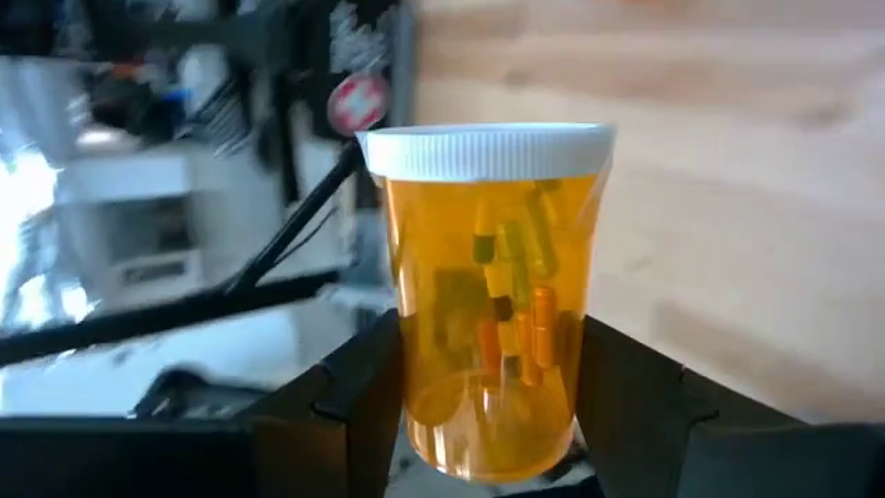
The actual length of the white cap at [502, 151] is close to 4.6 cm.
